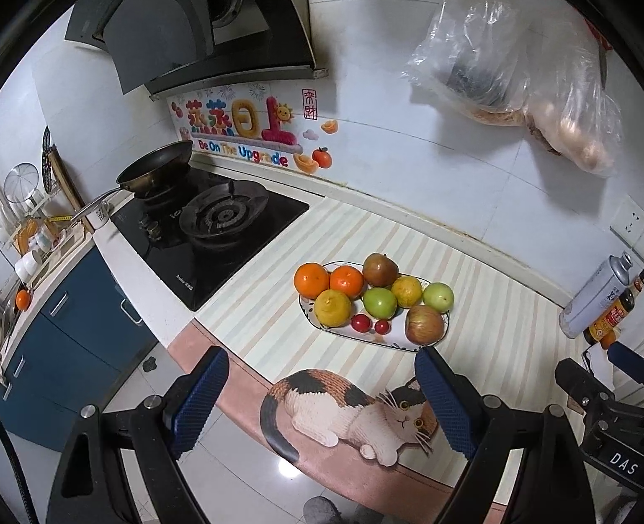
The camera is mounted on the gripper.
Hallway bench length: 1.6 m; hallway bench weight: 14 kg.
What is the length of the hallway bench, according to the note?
The note gives the hallway bench's length as 1.6 m.

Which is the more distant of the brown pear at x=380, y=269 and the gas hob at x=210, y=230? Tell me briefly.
The gas hob, by depth.

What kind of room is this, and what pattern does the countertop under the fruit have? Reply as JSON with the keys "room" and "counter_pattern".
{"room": "kitchen", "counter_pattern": "striped"}

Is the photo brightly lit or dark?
Brightly lit

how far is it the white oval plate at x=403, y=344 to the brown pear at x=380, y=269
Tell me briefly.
Approximately 0.137 m.

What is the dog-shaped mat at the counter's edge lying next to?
It's shaped like a cat, not a dog; it's near the plate of fruit.

